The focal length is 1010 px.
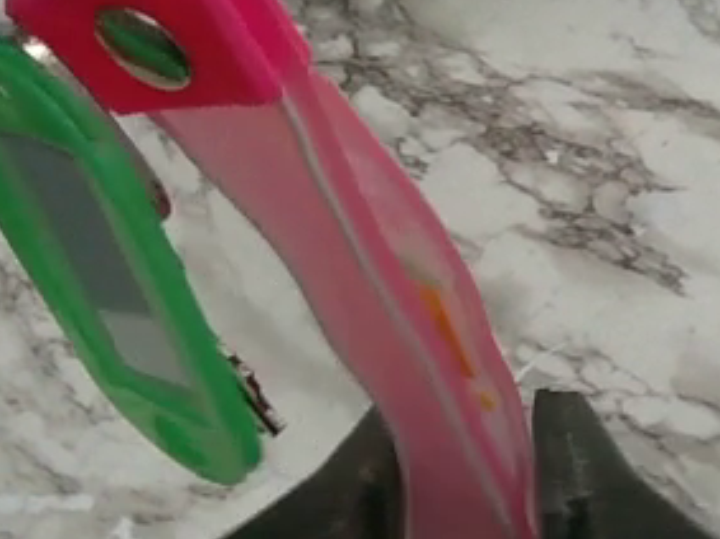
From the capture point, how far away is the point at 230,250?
0.411 m

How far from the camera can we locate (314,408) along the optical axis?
1.159 feet

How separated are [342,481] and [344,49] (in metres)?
0.408

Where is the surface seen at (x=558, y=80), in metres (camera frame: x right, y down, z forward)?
(0.092, -0.088, 0.457)

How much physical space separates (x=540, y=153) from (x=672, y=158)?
0.057 metres

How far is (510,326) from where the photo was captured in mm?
364

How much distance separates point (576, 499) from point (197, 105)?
5.2cm

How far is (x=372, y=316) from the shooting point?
95 mm

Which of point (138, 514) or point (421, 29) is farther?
point (421, 29)

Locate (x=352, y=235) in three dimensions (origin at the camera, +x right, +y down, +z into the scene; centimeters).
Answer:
(0.0, -0.3, 8.9)

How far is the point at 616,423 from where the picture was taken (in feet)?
1.082

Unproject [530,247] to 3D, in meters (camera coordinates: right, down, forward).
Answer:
(0.067, -0.008, 0.389)

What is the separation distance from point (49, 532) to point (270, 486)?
0.070 m

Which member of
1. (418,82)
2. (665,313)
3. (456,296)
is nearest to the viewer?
(456,296)

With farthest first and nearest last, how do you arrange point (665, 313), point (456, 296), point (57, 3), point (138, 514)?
point (665, 313)
point (138, 514)
point (456, 296)
point (57, 3)

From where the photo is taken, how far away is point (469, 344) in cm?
10.1

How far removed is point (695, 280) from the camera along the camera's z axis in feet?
1.201

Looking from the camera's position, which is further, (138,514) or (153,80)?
(138,514)

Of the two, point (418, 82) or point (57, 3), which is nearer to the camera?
point (57, 3)

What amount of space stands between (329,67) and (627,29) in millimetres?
145

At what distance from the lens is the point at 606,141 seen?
42.5 centimetres

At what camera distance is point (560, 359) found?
35.1 centimetres

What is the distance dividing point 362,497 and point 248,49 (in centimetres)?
4.9
